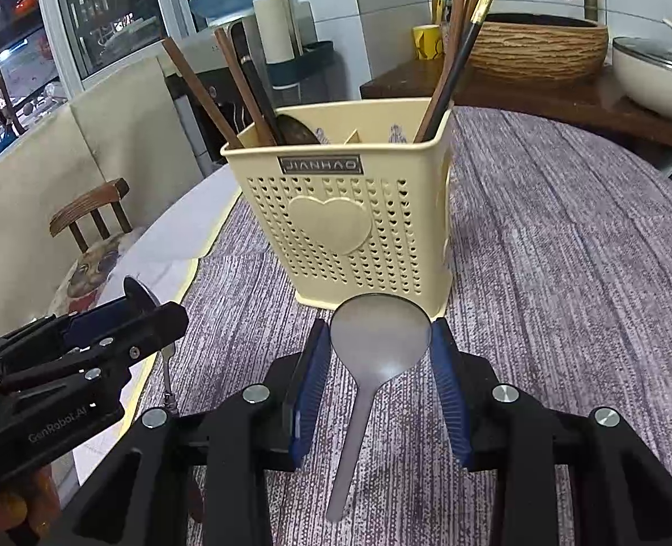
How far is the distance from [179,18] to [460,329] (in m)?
1.145

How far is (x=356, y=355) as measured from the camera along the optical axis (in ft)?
0.387

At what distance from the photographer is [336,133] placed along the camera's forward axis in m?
0.240

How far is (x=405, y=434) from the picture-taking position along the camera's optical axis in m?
0.207

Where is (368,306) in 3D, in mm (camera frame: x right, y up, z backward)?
(11, -12, -122)

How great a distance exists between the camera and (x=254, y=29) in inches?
25.32

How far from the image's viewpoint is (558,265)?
262mm

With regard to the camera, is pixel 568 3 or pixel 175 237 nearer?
pixel 175 237

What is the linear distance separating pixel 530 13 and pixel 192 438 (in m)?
1.093

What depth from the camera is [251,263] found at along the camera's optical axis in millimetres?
364

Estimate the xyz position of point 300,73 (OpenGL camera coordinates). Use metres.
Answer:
(-0.094, 0.458, -0.713)

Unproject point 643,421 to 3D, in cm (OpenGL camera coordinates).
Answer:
(19.9, -10.9, -14.9)

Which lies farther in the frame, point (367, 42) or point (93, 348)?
point (367, 42)

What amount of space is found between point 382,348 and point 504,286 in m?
0.193

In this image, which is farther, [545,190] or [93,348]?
[545,190]

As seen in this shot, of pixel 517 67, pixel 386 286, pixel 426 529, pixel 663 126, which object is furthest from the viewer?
pixel 517 67

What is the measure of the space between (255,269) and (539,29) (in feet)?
2.133

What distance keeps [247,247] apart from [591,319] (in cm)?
35.0

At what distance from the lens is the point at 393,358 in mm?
114

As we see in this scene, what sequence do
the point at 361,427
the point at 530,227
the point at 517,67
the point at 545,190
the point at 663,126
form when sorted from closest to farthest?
the point at 361,427 → the point at 530,227 → the point at 545,190 → the point at 663,126 → the point at 517,67

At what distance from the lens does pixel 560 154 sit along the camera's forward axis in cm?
37.9

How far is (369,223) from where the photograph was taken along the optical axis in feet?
0.672

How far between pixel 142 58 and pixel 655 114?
1.277 m
